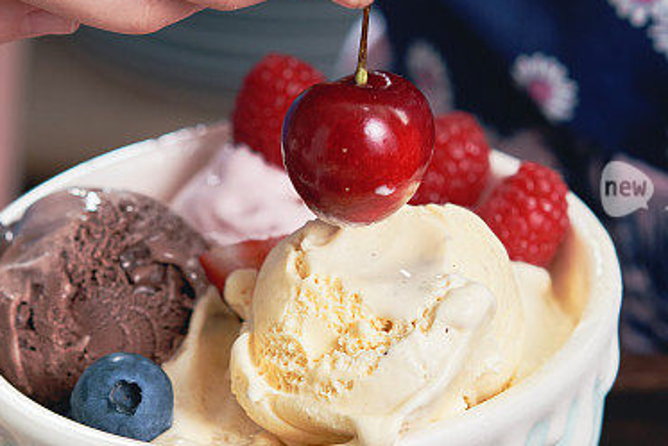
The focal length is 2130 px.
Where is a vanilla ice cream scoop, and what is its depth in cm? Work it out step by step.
Pixel: (385, 330)
Edge pixels: (231, 373), (547, 283)
Apparent span = √((547 − 231)² + (373 − 283)²) = 329 px
True span ≈ 5.9 cm
Depth = focal length × true span / apparent span = 2130 × 5.9 / 329 = 38.2 cm
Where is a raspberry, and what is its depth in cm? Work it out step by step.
Pixel: (269, 102)
Edge pixels: (248, 147), (289, 54)
Apparent span = √((289 − 248)² + (147 − 54)²) = 102 px
True span ≈ 2.1 cm
Depth = focal length × true span / apparent span = 2130 × 2.1 / 102 = 43.9 cm
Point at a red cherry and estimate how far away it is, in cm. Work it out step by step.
Pixel: (359, 145)
Edge pixels: (299, 194), (423, 94)
Apparent span = √((423 − 299)² + (194 − 94)²) = 159 px
True span ≈ 2.8 cm
Depth = focal length × true span / apparent span = 2130 × 2.8 / 159 = 37.5 cm
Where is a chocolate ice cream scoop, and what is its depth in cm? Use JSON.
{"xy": [86, 287], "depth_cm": 41.0}
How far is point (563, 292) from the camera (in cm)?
41.8
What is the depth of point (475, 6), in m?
0.545
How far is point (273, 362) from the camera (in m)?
0.383
